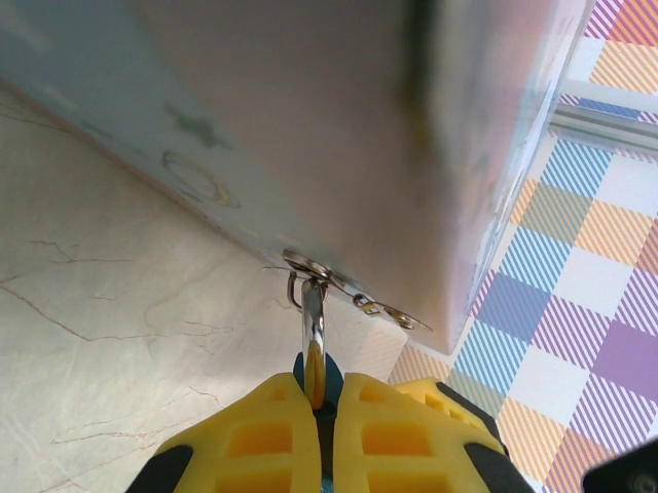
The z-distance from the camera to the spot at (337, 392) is three inches.
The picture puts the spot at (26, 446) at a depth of four inches.
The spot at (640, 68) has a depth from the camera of twenty-two inches.
